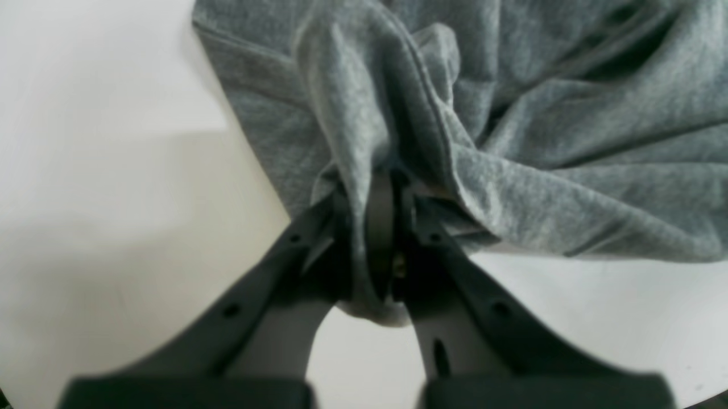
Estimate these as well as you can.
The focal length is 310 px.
Operator: The spot at pixel (530, 294) closer than the spot at pixel (109, 326)?
Robot: yes
Operator: How far are the spot at pixel (26, 130) and the spot at pixel (27, 125) from each other?
Robot: about 0.4 centimetres
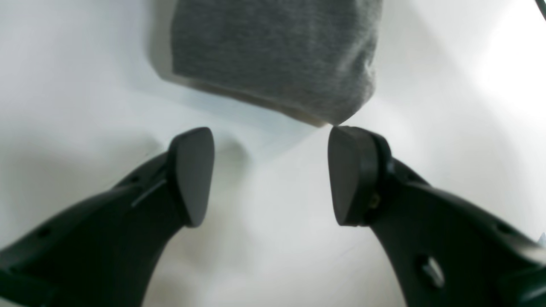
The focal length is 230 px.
Operator: The spot at pixel (347, 19) closer than the spot at pixel (313, 234)?
Robot: yes
Operator: How far are the spot at pixel (65, 15) and the spot at pixel (124, 117) from each other?
Robot: about 9.5 centimetres
